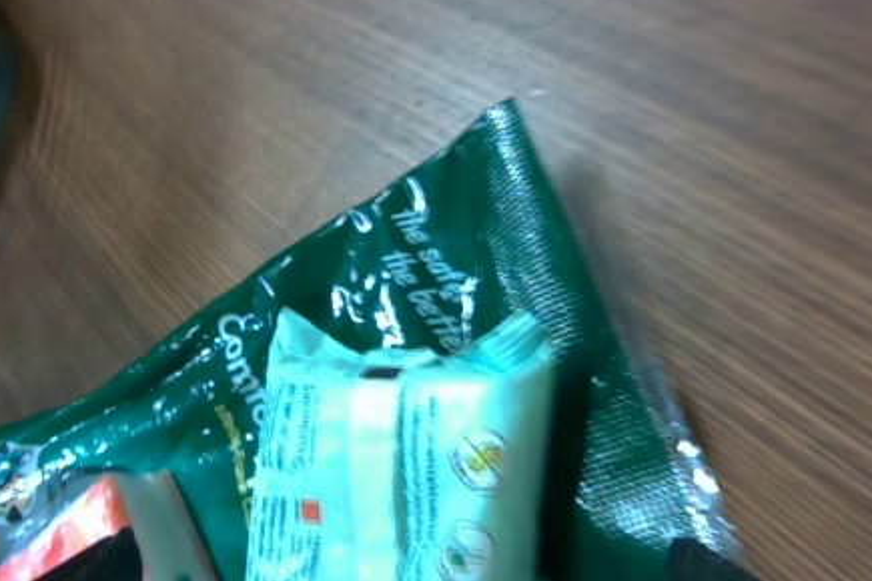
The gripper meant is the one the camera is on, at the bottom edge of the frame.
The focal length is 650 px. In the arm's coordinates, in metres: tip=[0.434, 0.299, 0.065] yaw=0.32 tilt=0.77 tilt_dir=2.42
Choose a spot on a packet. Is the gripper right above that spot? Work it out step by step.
Packet: pixel (399, 461)
Spot straight below the gripper: (488, 544)
Offset right in the picture ~ -0.019 m
Offset up in the picture ~ 0.017 m
Picture right, in the arm's axes = (cos(yaw), sin(yaw)) = (cos(0.32), sin(0.32)) = (0.949, 0.315)
Picture up, in the arm's axes = (-sin(yaw), cos(yaw)) = (-0.315, 0.949)
Move = offset right * picture right + offset up * picture up = -0.019 * (0.949, 0.315) + 0.017 * (-0.315, 0.949) = (-0.023, 0.010) m
Target = tip + move = (0.434, 0.299) + (-0.023, 0.010) = (0.411, 0.309) m
Distance to move = sqrt((-0.023)**2 + 0.010**2) = 0.025 m
Lined up (within 0.02 m)? 0.025 >= 0.02, so no
